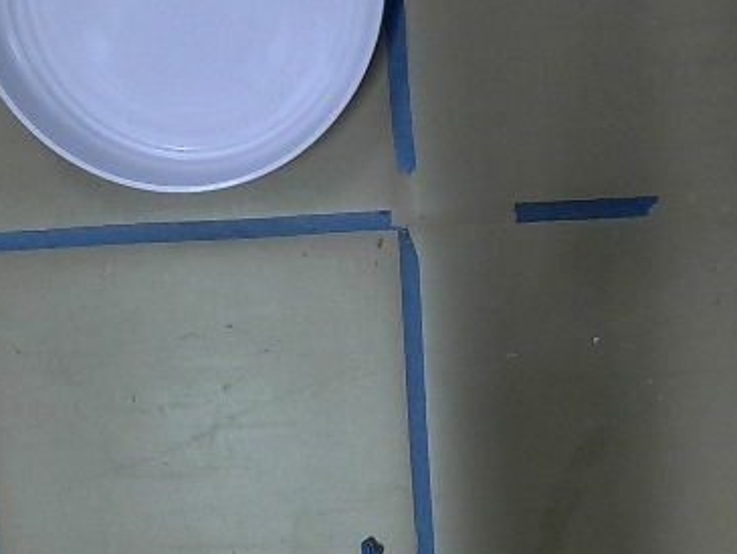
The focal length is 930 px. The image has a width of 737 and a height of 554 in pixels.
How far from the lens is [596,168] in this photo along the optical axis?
18.81 inches

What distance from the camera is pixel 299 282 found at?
19.49 inches

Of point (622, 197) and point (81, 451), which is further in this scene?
point (81, 451)

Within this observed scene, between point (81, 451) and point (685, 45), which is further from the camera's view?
point (81, 451)

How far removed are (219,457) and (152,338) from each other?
2.87 inches

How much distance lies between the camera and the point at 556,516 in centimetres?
49.9

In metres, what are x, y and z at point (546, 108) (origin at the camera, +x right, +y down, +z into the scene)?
(0.090, -0.085, 0.476)

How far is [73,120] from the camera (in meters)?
0.481

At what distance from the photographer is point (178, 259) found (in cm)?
49.9

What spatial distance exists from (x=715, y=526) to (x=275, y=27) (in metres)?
0.351

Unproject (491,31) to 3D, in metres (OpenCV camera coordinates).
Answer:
(0.062, -0.122, 0.474)

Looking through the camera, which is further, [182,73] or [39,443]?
[39,443]

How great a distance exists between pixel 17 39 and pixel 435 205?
0.217 meters

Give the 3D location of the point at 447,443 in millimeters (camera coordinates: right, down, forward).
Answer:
(42, 90, 499)

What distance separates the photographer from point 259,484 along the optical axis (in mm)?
509

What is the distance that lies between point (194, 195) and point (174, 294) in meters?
0.053

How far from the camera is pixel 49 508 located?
0.519m

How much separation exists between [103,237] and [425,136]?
0.174 metres

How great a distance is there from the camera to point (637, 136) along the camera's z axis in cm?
47.4

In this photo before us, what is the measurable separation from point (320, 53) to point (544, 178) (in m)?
0.128

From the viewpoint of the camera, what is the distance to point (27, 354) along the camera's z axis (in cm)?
51.0
